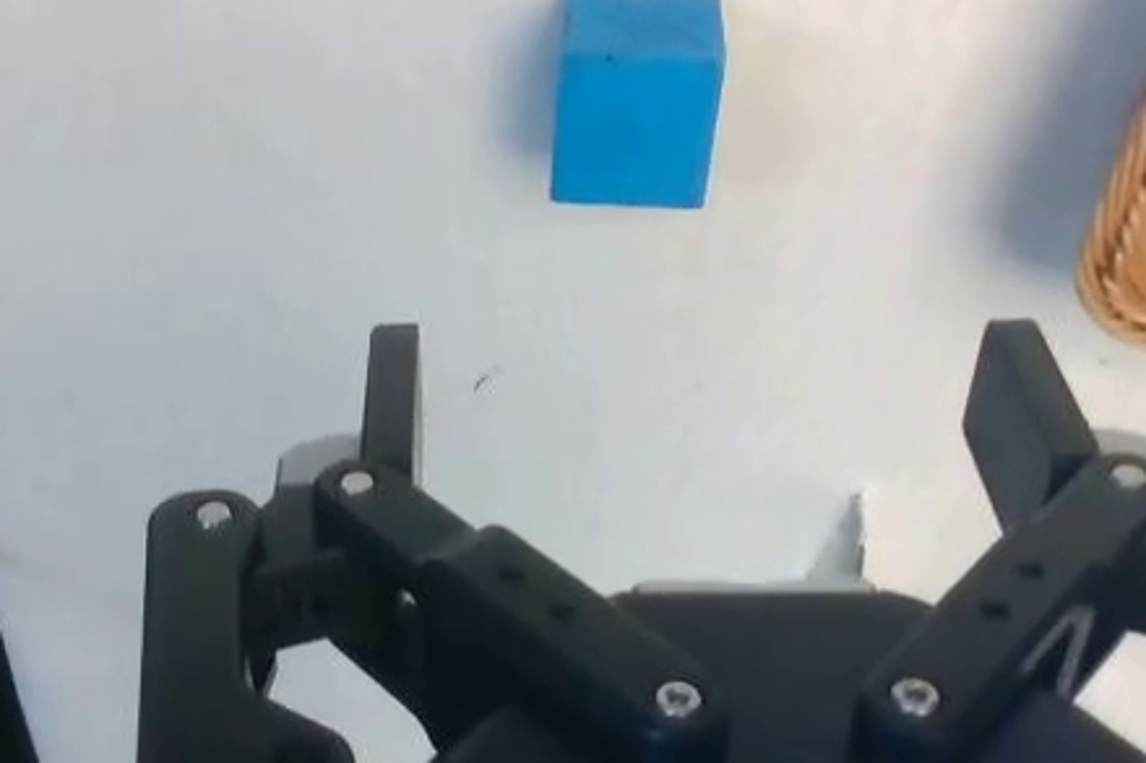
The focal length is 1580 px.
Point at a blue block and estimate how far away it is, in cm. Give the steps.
Location: (639, 87)
Edge pixels: (559, 92), (717, 101)
Size in the image = √((717 − 559)² + (101 − 92)²) = 158 px
Physical size ≈ 4.7 cm
Distance from the camera = focal length × physical size ÷ size in the image = 1580 × 4.7 ÷ 158 = 47.0 cm
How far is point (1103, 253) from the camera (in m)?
0.480
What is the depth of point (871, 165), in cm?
54.0
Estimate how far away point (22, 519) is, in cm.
67.8
